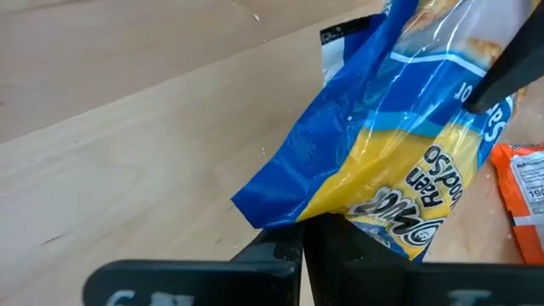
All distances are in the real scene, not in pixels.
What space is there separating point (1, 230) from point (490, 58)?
0.164m

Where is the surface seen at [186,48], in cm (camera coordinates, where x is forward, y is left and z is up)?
(14.3, 4.6, 5.6)

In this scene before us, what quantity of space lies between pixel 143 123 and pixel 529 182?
309mm

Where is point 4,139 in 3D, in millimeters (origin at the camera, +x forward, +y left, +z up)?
(97, 96, 6)

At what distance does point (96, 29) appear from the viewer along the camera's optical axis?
12.3 cm

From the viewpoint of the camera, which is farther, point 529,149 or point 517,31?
point 529,149

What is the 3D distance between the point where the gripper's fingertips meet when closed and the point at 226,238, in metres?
0.042

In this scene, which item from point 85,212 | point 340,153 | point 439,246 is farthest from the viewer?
point 439,246

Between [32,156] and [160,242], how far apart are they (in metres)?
0.056

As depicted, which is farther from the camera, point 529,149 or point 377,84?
point 529,149

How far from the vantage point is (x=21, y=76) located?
0.105 metres

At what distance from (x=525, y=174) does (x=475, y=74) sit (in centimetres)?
23.3

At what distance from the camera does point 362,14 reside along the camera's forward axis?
230 millimetres

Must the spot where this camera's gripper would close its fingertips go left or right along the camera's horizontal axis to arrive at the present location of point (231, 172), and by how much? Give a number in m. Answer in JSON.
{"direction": "left", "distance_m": 0.031}

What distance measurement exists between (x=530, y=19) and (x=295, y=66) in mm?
116

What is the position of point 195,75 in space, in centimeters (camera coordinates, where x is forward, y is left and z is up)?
(14.1, 4.1, 4.1)

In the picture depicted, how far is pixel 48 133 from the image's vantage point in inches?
4.09

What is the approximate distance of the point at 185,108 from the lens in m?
0.134

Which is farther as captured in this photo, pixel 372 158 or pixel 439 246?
pixel 439 246

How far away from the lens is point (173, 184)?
0.122 m

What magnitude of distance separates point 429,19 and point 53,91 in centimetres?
13.7

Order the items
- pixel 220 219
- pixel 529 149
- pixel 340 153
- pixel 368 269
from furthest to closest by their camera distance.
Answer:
pixel 529 149, pixel 220 219, pixel 340 153, pixel 368 269

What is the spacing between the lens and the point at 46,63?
0.362 feet

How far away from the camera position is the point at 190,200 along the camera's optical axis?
12.4 centimetres

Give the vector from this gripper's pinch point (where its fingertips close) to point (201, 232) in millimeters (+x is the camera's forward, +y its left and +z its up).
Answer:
(13, 43, -15)

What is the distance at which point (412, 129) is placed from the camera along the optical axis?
77 mm

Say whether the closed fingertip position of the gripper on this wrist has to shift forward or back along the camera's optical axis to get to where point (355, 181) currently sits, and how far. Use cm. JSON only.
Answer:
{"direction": "back", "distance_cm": 3.2}
